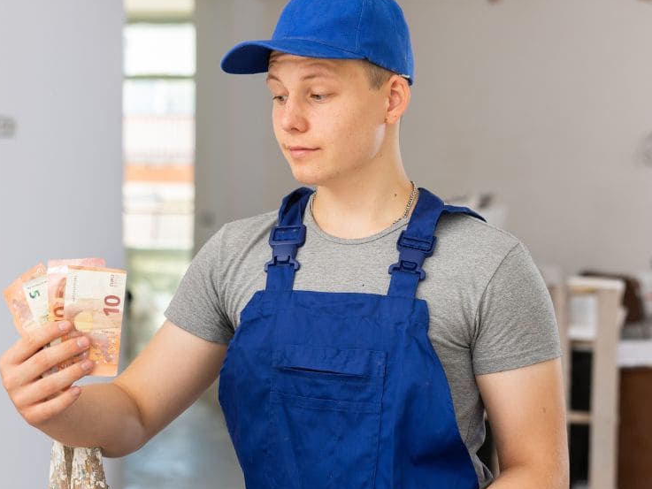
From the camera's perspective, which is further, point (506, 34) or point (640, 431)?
point (506, 34)

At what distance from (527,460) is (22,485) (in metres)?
2.69

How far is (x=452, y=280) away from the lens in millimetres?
1555

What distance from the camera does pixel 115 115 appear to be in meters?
4.33

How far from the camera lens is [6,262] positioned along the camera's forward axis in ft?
11.9

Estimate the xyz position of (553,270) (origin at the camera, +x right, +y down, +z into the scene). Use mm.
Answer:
(1473, 166, 6971)

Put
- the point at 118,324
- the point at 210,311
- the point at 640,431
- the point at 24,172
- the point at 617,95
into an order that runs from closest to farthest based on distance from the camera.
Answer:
1. the point at 118,324
2. the point at 210,311
3. the point at 24,172
4. the point at 640,431
5. the point at 617,95

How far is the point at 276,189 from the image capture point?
29.0 feet

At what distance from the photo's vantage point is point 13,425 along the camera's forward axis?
3683mm

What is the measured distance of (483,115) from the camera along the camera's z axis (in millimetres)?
8460

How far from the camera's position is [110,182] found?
4.30 meters

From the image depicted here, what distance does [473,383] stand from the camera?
61.9 inches

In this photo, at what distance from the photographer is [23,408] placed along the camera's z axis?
1.36 meters

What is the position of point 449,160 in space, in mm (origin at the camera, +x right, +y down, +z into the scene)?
(983, -667, 8544)

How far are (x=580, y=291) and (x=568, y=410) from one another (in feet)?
1.76

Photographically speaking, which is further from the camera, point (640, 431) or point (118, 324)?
point (640, 431)

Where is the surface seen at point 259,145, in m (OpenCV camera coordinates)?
(-0.54, -0.81, 8.78)

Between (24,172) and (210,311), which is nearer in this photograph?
(210,311)

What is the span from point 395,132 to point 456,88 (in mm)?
6941

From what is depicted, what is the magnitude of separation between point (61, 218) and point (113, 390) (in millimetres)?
2481

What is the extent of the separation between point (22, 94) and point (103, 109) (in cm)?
55

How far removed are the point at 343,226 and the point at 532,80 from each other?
6.93 meters

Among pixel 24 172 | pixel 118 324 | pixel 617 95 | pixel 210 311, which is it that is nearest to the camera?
pixel 118 324
